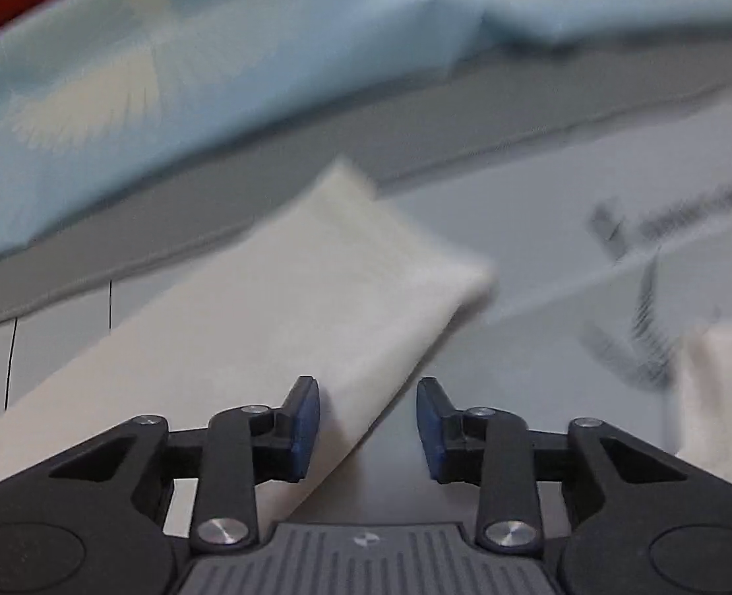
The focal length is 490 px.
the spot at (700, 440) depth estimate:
15.2 centimeters
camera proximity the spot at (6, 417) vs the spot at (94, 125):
The spot at (6, 417)
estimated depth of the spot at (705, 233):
20.3 centimeters
